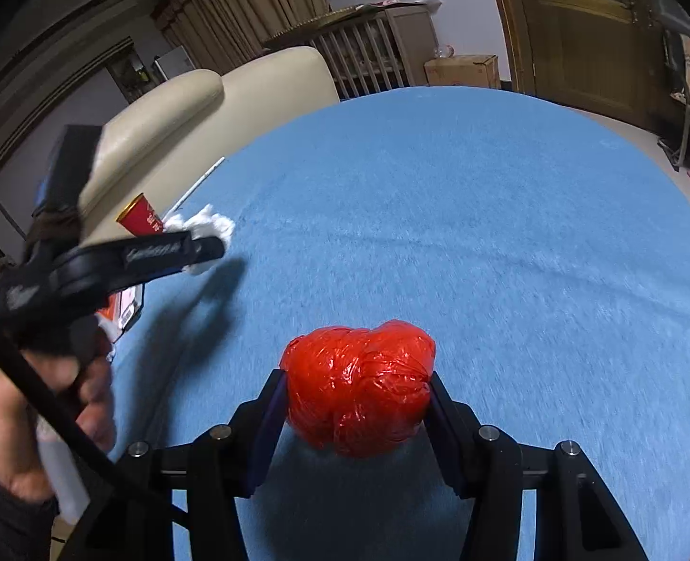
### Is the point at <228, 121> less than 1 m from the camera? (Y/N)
Y

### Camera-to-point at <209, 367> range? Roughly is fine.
Approximately 0.21 m

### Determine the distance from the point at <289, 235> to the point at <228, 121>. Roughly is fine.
Approximately 0.50 m

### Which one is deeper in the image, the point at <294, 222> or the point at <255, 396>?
The point at <294, 222>

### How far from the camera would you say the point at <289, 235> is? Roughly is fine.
Approximately 0.28 m

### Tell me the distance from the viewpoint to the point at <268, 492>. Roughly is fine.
Approximately 0.14 m

